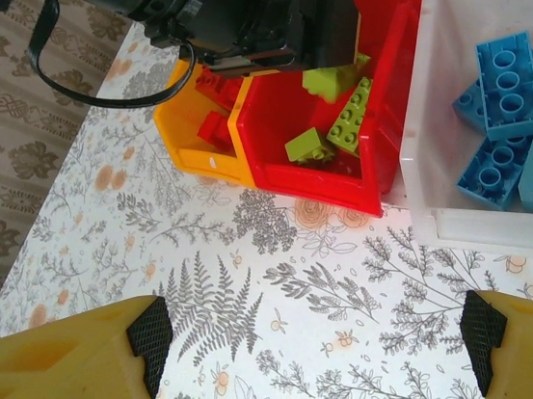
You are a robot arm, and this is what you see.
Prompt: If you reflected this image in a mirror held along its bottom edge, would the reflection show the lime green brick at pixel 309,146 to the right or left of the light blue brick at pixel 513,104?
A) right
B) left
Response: B

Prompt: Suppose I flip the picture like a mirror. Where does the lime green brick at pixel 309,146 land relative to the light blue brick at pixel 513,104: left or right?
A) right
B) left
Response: A

